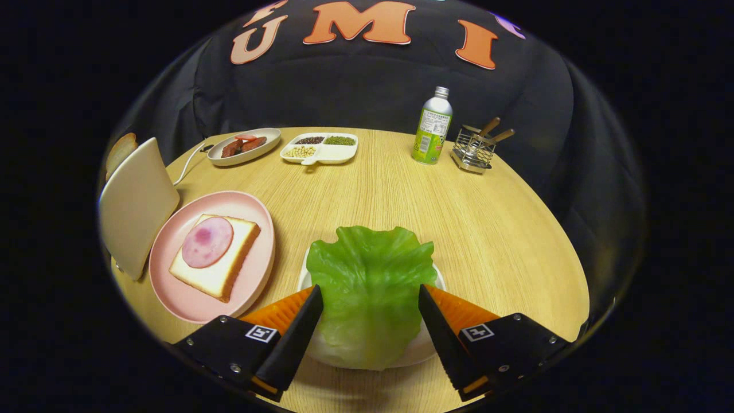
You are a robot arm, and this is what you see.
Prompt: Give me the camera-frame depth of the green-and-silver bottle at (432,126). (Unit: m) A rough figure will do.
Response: Roughly 0.33 m

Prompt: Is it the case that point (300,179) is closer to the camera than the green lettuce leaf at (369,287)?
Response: No

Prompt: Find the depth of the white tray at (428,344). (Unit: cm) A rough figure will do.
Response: Roughly 12 cm

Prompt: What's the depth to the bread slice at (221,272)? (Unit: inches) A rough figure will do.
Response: Roughly 5 in

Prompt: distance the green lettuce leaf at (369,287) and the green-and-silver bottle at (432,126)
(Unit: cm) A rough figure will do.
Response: Roughly 36 cm

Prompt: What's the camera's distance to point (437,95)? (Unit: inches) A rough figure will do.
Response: Roughly 12 in

